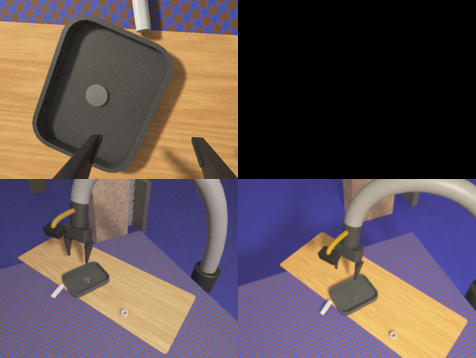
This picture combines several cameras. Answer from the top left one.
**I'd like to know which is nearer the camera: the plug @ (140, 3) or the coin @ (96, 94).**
the plug

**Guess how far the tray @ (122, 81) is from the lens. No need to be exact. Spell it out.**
one hundred eighty-six millimetres

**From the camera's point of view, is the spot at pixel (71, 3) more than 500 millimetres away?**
no

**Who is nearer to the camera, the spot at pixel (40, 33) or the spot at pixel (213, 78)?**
the spot at pixel (213, 78)

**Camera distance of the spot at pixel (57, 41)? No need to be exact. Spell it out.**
one hundred ninety-seven millimetres

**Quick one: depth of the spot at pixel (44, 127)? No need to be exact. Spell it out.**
two hundred ten millimetres

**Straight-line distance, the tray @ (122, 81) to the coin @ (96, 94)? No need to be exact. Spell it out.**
thirty-two millimetres

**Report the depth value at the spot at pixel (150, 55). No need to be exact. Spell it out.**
one hundred seventy-seven millimetres

